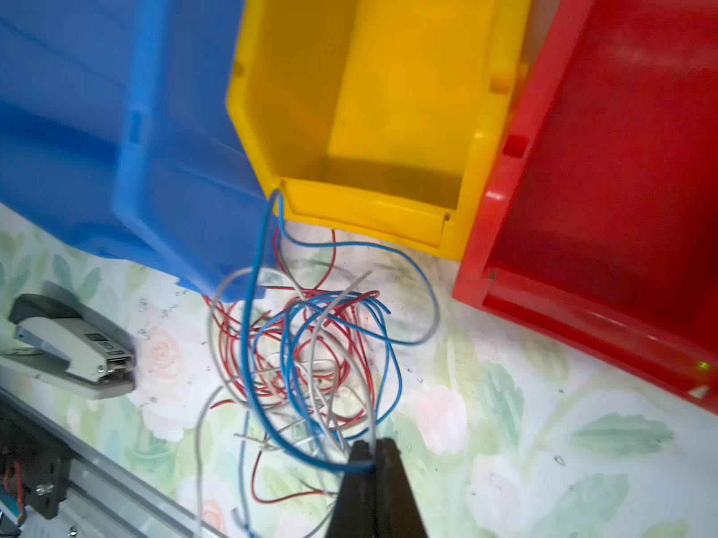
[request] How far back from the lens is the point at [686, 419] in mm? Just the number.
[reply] 141
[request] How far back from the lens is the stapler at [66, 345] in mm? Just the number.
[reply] 267
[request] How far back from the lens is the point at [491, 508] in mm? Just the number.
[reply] 170
